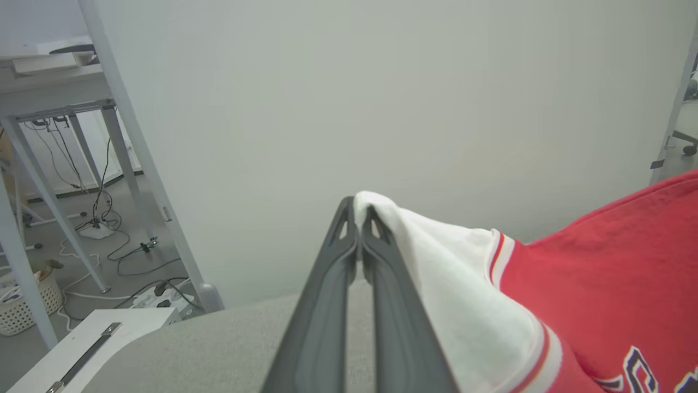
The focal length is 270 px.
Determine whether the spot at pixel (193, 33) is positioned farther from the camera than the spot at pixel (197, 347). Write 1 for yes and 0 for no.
1
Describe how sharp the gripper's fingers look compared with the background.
The gripper's fingers look blurry, while the background is sharper.
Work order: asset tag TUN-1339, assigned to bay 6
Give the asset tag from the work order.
TUN-1339
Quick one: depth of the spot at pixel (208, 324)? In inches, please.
About 15.2 in.
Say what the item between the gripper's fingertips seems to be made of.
It seems to be made of soft fabric.
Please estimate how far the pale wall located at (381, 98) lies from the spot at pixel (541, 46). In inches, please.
About 12.9 in.
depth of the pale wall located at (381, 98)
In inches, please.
About 20.2 in.
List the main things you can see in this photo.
A gripper, a garment, a large pale panel, a grey surface, a table frame, cables and a basket are in view.
